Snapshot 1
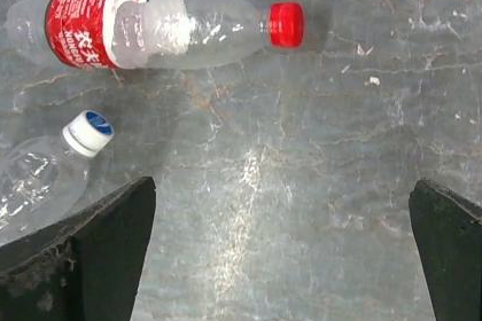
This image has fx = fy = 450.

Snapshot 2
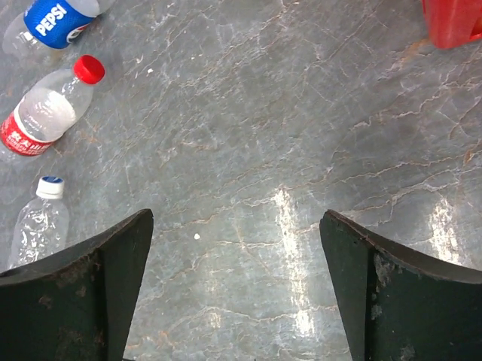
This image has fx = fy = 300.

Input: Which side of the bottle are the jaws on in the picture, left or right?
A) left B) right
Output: B)
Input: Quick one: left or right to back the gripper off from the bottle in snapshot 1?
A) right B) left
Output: A)
